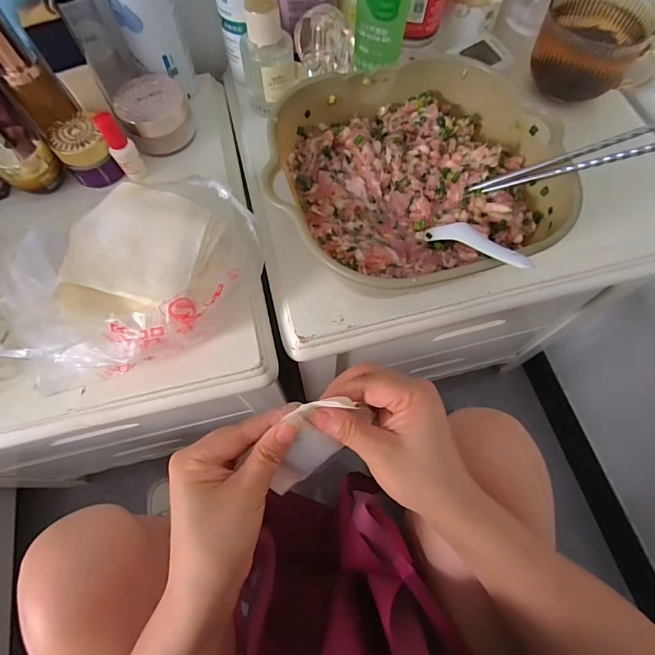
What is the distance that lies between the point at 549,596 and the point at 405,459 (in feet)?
0.410

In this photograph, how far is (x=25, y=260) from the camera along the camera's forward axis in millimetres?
310

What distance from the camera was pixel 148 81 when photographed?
393mm

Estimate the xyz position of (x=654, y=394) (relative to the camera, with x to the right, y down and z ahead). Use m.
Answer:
(0.470, 0.096, 0.575)

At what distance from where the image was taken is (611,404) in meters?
0.655

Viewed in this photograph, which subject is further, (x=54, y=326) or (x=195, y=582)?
(x=54, y=326)

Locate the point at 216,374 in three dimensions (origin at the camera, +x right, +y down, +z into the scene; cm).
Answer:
(-9.2, 3.9, 33.2)

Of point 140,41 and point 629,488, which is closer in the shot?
point 140,41

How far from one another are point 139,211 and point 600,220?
1.355 ft

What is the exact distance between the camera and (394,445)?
0.253 m

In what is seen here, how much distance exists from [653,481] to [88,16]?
925mm

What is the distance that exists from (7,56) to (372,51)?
1.099ft

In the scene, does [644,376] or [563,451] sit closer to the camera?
[644,376]

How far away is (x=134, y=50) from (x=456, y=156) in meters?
0.333

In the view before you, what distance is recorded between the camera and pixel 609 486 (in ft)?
2.278

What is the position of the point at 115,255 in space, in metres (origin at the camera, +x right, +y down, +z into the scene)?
(-0.161, -0.055, 0.304)

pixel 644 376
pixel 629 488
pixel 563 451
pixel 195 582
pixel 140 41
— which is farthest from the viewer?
pixel 563 451

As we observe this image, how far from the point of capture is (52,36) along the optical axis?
33.5cm

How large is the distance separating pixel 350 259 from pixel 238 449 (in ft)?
0.534

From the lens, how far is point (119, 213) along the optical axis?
0.315 meters

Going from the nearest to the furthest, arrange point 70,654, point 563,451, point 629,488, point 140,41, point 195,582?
point 195,582
point 70,654
point 140,41
point 629,488
point 563,451

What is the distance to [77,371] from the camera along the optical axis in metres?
0.311

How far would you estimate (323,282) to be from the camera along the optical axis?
0.354 meters
